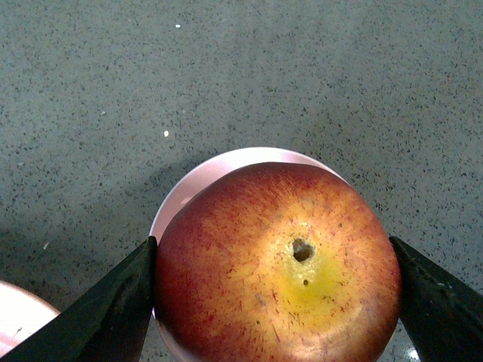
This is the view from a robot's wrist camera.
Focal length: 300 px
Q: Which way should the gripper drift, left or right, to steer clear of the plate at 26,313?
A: Right
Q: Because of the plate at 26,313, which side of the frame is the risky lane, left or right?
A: Left
